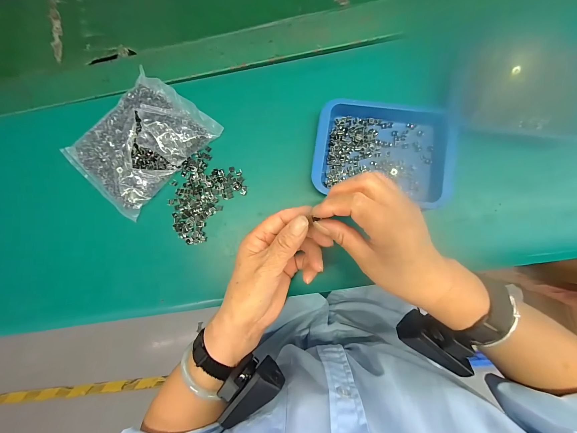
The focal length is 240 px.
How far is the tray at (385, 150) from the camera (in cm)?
29.4
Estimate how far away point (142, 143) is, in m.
0.296
